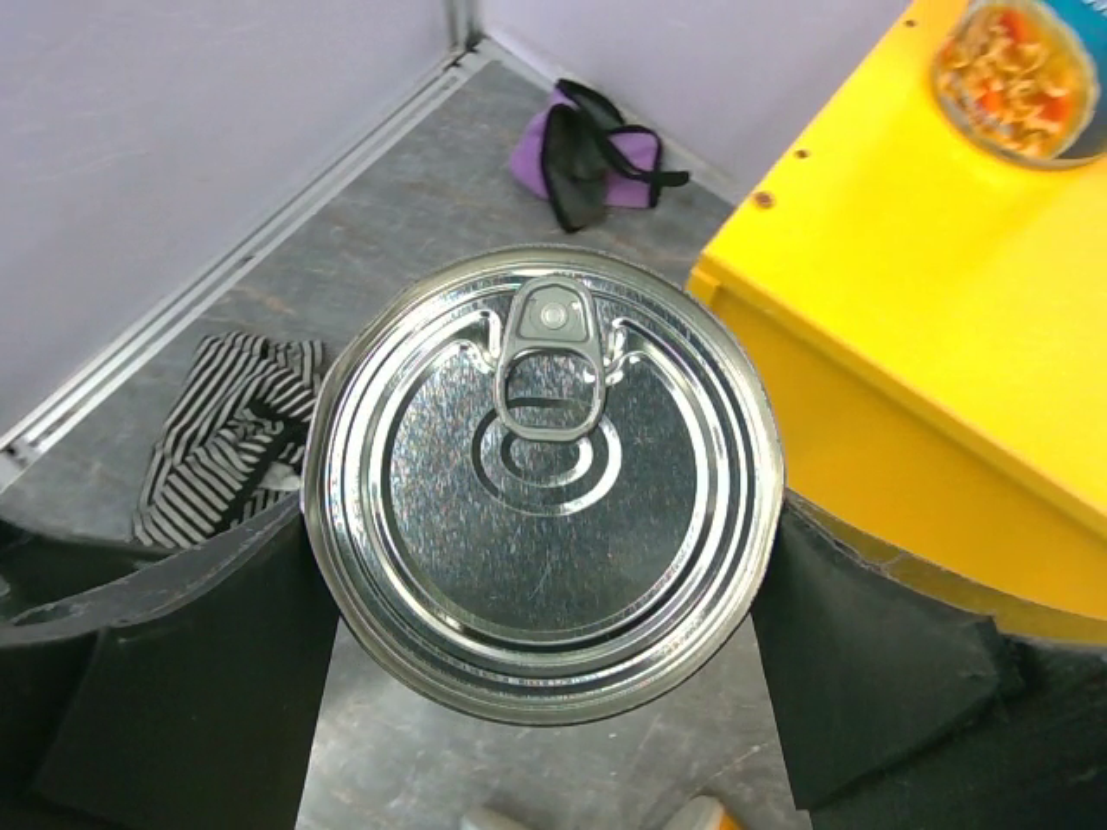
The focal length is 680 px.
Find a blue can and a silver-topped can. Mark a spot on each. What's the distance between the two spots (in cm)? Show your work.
Blue can: pixel (1021, 70), depth ≈ 25.5 cm
Silver-topped can: pixel (543, 471), depth ≈ 11.7 cm
Difference in the image plane ≈ 22.9 cm
Depth difference = 25.5 − 11.7 = 13.8 cm
Total distance = √(difference in the image plane² + depth difference²) = √(22.9² + 13.8²) = 26.7 cm
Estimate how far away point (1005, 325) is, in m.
0.252
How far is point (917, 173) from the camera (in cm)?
27.8
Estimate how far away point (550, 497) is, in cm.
11.5
